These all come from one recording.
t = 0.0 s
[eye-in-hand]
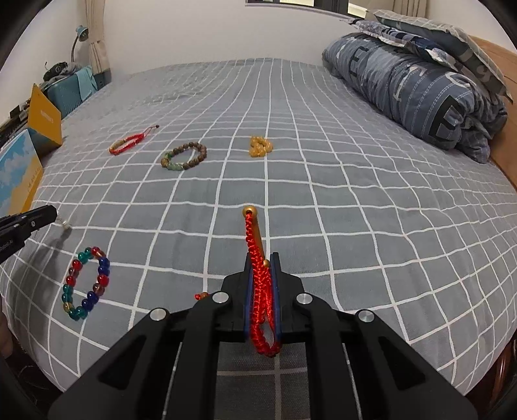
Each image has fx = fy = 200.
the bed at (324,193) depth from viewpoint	8.3 inches
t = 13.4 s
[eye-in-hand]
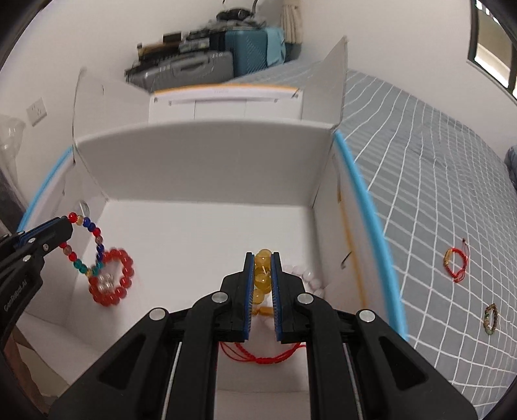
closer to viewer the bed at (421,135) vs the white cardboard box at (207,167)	the white cardboard box
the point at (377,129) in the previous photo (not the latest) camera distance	14.9 inches
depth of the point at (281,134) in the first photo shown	12.2 inches
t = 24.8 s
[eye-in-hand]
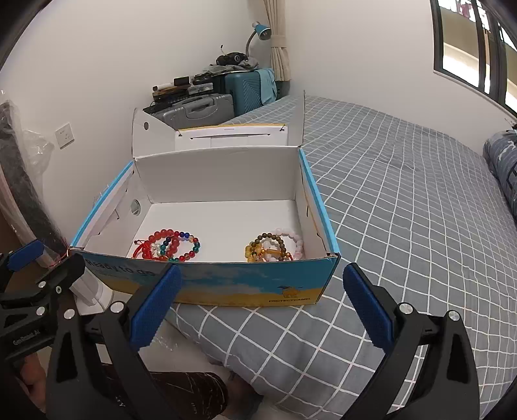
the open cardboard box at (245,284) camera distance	8.0 inches
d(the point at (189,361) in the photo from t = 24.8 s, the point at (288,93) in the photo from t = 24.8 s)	67.2 inches
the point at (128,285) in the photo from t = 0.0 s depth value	4.9 inches
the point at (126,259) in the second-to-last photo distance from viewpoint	7.9 inches
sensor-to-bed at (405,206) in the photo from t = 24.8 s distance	15.7 inches
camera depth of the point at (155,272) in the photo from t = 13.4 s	8.0 inches
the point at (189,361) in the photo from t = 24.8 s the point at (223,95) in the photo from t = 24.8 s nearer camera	the point at (189,361) in the photo from t = 24.8 s
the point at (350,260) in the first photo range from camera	5.9 inches
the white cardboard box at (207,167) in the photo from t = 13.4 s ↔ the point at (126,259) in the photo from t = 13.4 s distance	5.9 inches
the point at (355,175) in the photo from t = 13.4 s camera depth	5.3 inches
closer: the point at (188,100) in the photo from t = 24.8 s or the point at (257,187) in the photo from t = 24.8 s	the point at (257,187) in the photo from t = 24.8 s
